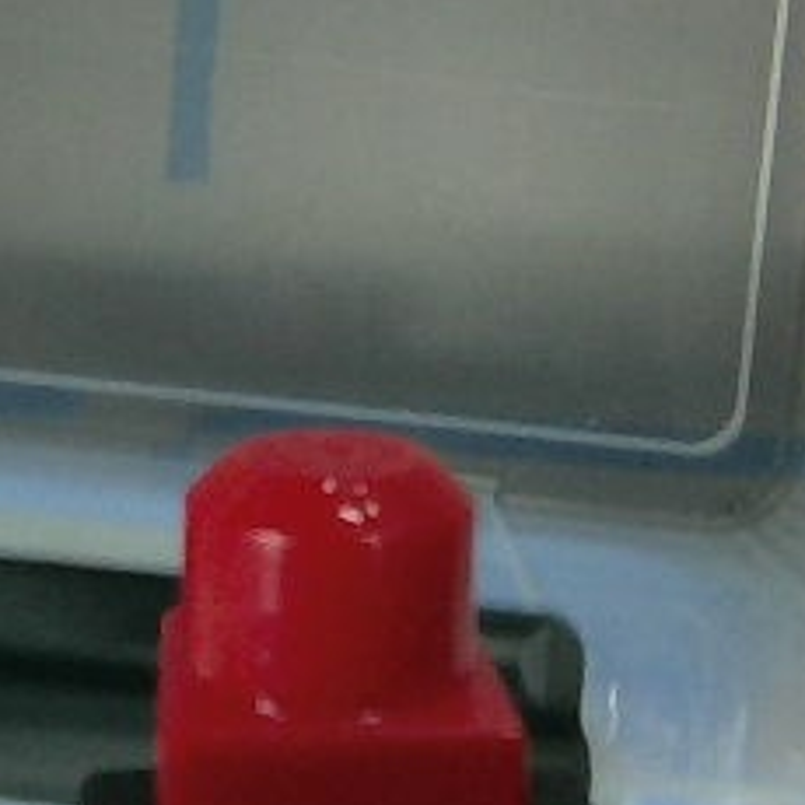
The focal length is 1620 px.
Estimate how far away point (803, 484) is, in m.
0.390
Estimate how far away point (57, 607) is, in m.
0.227
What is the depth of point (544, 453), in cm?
38.9
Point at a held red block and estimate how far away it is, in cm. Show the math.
Position in the image: (337, 764)
Edge pixels: (159, 769), (530, 769)
Size in pixels = 530 − 159 = 371 px
Physical size ≈ 3.4 cm
Distance from the camera = focal length × physical size ÷ size in pixels = 1620 × 3.4 ÷ 371 = 14.8 cm
